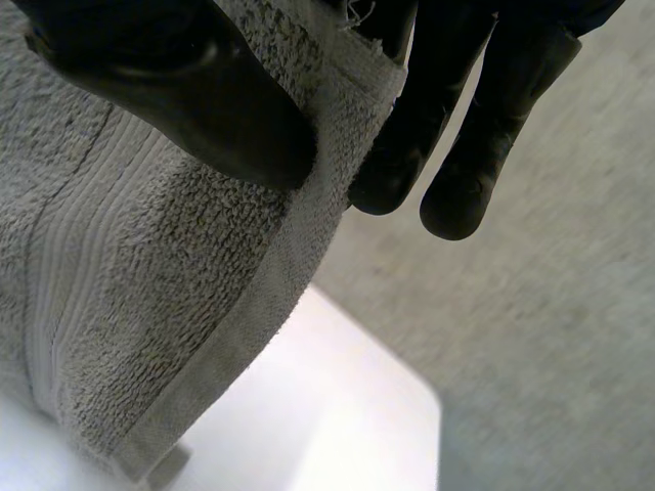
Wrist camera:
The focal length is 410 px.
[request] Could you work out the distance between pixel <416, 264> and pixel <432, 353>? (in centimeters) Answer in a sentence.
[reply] The distance of pixel <416, 264> from pixel <432, 353> is about 17.0 cm.
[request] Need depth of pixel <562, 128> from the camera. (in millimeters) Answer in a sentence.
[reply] Relative to the camera, pixel <562, 128> sits at a depth of 612 mm.
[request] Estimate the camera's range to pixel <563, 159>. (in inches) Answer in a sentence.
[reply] Along the camera's viewing axis, pixel <563, 159> is 24.4 in out.
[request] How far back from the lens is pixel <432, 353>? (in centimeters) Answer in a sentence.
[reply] Pixel <432, 353> appears at a camera distance of 73.8 cm.
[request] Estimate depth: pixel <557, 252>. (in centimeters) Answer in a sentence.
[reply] Pixel <557, 252> has a depth from the camera of 64.7 cm.
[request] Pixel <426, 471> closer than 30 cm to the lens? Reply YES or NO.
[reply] NO
